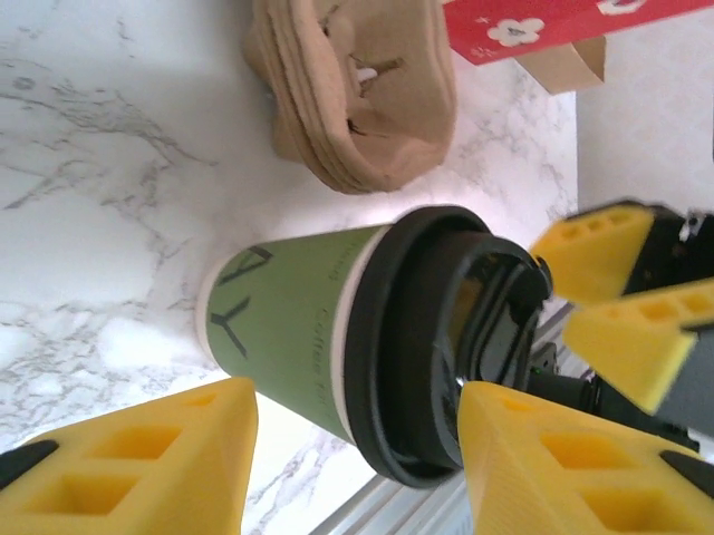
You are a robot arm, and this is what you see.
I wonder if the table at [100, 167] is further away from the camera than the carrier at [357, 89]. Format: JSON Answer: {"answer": false}
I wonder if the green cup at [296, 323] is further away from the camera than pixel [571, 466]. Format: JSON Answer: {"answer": true}
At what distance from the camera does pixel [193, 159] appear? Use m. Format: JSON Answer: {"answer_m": 0.187}
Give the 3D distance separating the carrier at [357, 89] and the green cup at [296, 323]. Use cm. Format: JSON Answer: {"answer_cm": 15.1}
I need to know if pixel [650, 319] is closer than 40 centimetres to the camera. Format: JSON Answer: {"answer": true}
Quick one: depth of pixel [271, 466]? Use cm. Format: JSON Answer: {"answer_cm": 22.5}
